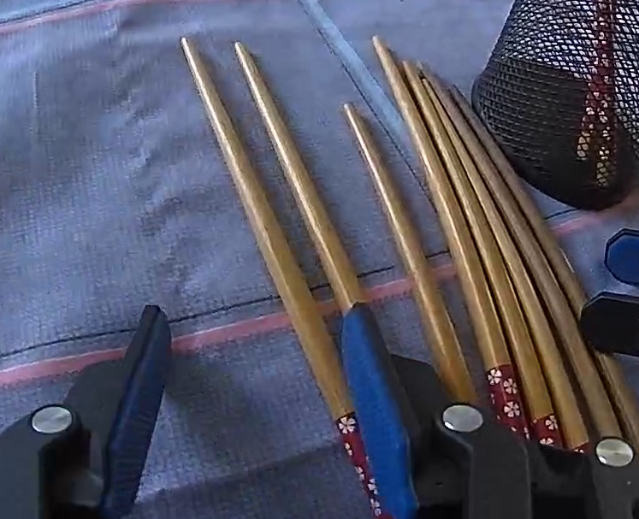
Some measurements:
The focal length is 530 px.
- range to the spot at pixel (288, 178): 0.159 meters
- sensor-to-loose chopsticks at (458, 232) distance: 0.157 meters
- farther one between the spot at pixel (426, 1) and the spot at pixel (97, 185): the spot at pixel (426, 1)
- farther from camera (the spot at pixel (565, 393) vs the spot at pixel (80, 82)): the spot at pixel (80, 82)
